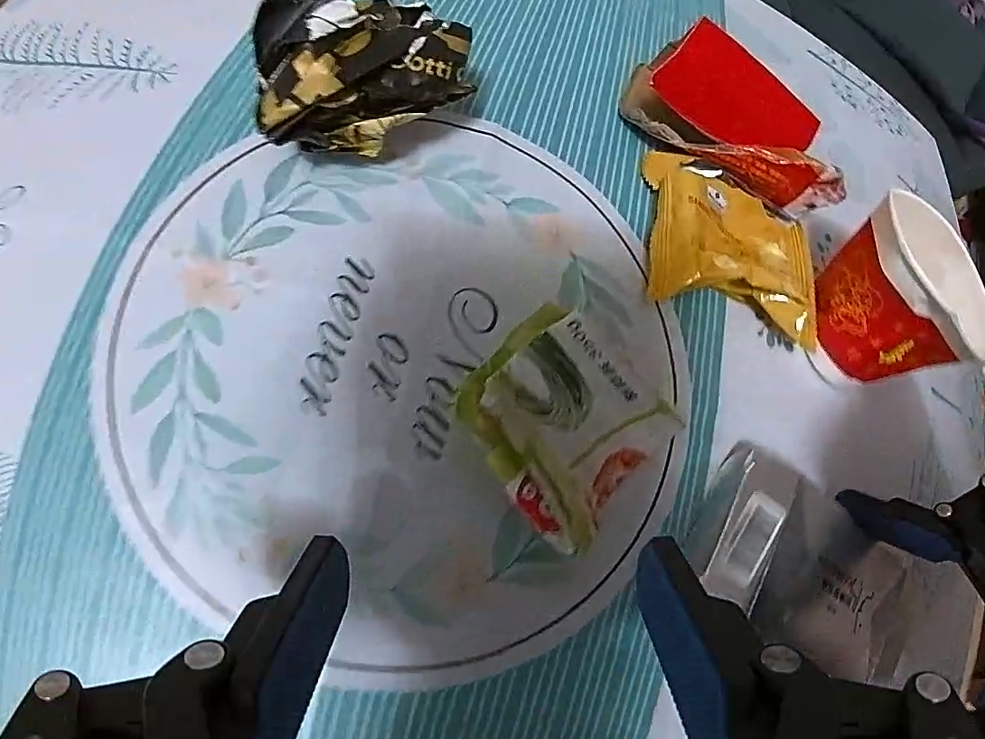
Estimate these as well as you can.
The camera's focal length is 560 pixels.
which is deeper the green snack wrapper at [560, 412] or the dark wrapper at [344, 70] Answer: The green snack wrapper sits farther back.
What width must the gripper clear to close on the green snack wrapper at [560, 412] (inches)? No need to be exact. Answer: 2 inches wide.
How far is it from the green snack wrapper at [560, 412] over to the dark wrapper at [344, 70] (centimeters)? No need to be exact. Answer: Approximately 12 centimeters.
